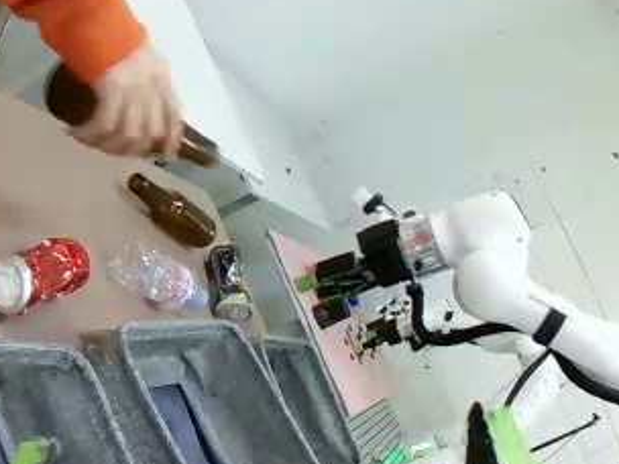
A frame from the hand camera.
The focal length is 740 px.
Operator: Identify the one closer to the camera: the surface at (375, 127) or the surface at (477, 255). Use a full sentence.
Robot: For the surface at (375, 127) versus the surface at (477, 255), closer to the camera is the surface at (477, 255).
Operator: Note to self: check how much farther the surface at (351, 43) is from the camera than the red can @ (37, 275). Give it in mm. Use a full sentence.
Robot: The range offset of the surface at (351, 43) beyond the red can @ (37, 275) is 2405 mm.
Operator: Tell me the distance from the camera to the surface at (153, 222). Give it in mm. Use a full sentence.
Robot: Relative to the camera, the surface at (153, 222) sits at a depth of 1023 mm.
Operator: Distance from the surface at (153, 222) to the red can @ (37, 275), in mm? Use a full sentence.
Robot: The distance from the red can @ (37, 275) to the surface at (153, 222) is 440 mm.
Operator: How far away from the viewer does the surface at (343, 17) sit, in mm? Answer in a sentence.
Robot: The distance between the camera and the surface at (343, 17) comes out to 2760 mm.
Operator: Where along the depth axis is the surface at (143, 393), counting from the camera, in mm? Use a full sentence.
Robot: The surface at (143, 393) lies at roughly 558 mm from the camera.
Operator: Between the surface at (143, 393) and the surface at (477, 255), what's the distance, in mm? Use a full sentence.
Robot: The distance of the surface at (143, 393) from the surface at (477, 255) is about 555 mm.
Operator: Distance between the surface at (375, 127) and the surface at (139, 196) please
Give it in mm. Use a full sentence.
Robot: The Euclidean distance from the surface at (375, 127) to the surface at (139, 196) measures 2849 mm.
